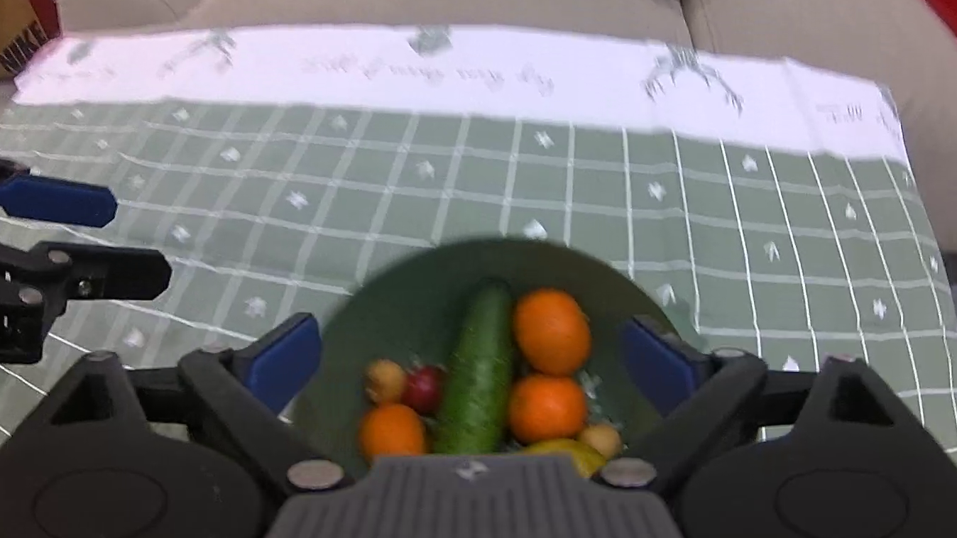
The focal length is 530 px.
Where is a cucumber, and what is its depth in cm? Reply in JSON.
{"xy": [478, 376], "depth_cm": 26.2}
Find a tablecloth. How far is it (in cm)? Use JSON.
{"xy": [410, 171], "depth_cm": 43.2}
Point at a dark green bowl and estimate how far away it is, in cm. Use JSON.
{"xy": [402, 304], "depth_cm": 28.7}
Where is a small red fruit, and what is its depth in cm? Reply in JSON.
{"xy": [424, 390], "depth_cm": 28.3}
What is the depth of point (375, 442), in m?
0.252
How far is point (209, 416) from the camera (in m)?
0.069
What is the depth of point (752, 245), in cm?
36.8
